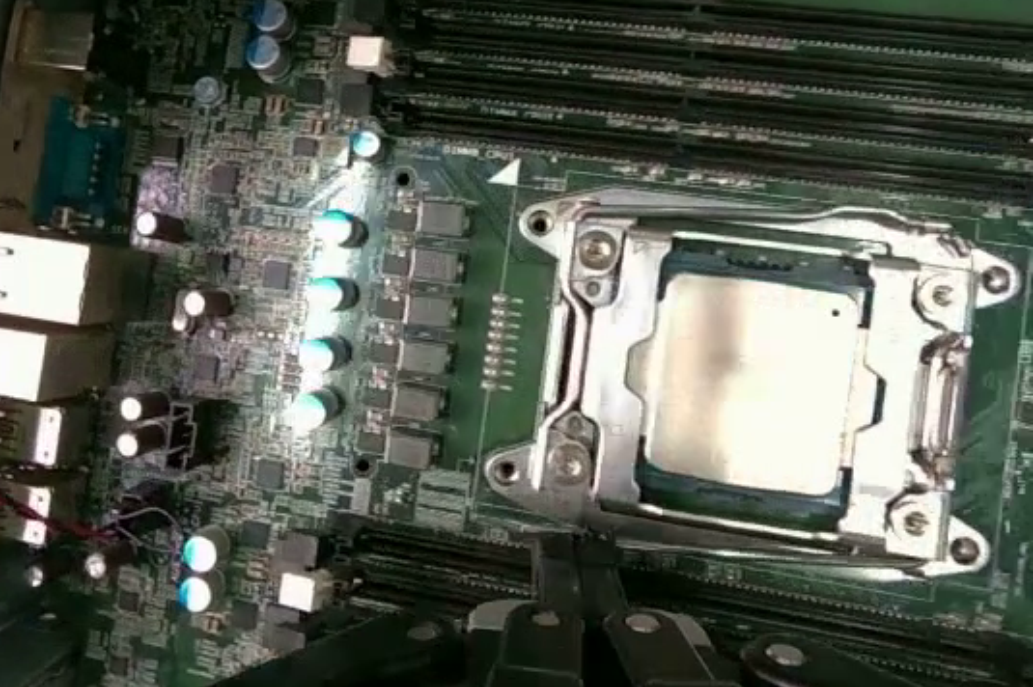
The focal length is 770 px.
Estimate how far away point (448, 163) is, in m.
0.174
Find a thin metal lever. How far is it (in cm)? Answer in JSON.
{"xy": [713, 211], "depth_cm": 16.2}
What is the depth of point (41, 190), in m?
0.176
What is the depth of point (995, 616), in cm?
15.4
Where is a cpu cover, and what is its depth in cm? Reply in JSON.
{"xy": [597, 317], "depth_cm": 16.2}
